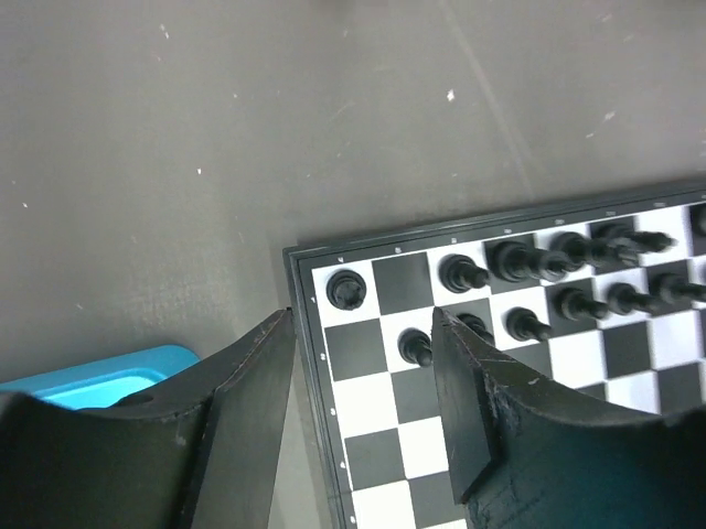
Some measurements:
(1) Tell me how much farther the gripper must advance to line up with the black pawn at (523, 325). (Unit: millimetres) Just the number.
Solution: 60
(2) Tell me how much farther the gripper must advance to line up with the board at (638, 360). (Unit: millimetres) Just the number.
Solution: 55
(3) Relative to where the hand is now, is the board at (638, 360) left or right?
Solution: right
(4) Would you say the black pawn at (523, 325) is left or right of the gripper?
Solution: right
